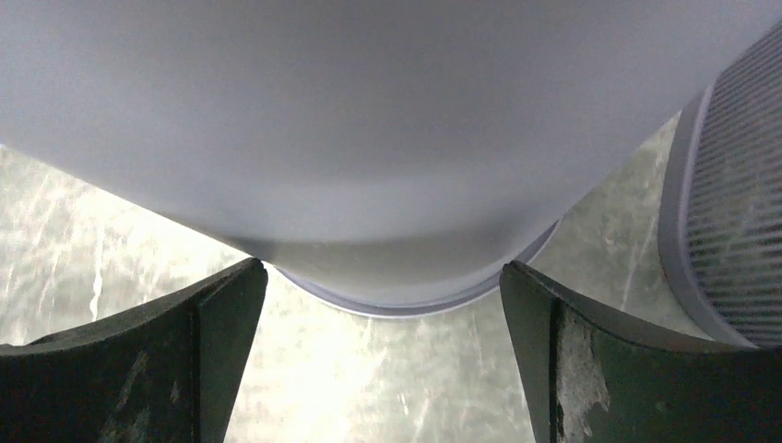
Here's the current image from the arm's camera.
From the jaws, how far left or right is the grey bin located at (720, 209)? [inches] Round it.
right 7
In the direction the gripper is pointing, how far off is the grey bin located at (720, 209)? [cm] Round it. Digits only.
7
